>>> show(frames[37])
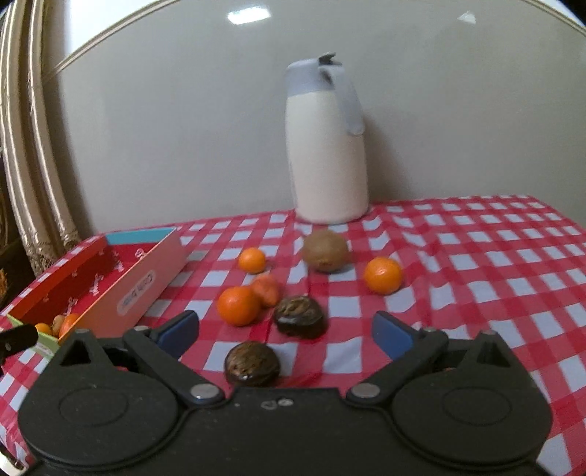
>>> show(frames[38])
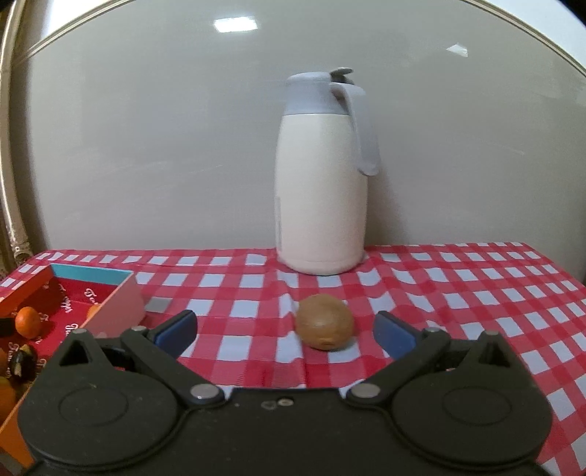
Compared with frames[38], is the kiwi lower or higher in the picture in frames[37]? Higher
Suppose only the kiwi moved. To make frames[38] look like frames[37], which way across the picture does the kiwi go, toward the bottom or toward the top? Toward the top
